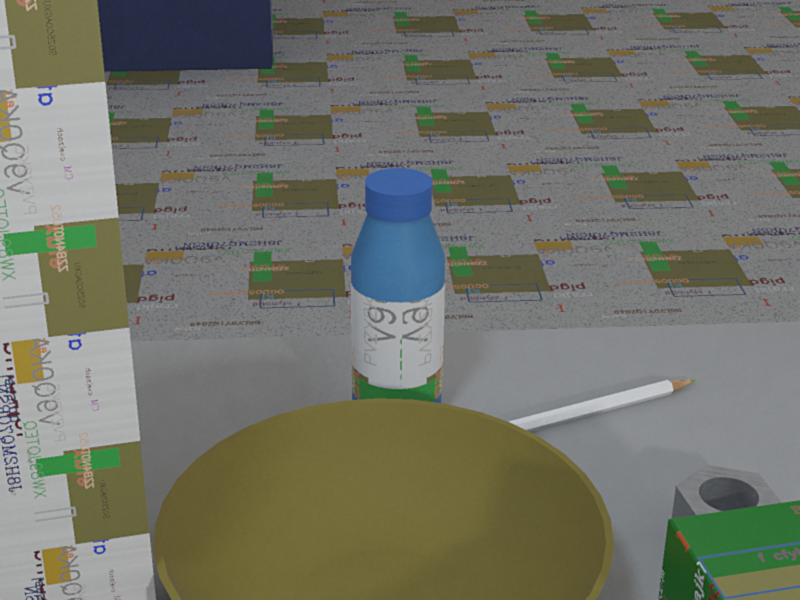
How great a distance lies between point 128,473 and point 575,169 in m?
2.428

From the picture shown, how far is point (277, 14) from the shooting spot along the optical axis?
3731mm

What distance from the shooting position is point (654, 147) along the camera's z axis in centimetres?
295.0

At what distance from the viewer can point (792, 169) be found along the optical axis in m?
2.855

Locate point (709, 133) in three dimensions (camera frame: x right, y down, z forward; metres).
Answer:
(0.667, -0.359, 3.021)

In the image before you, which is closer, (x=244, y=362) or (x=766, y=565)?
(x=766, y=565)

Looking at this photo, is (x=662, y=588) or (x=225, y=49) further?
(x=225, y=49)

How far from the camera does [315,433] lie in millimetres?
597

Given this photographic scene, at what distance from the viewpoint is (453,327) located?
2279mm

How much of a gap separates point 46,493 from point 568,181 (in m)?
2.379

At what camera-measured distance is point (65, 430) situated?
467 millimetres

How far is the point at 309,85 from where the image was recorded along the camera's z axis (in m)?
3.259

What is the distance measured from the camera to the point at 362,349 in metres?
0.645

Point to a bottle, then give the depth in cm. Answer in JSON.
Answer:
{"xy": [397, 291], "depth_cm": 62.2}

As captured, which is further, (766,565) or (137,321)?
(137,321)

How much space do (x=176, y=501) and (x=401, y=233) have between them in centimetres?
15.6

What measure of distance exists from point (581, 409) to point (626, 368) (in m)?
0.056

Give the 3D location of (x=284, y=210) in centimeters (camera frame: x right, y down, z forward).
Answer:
(-22.0, -17.0, 266.3)
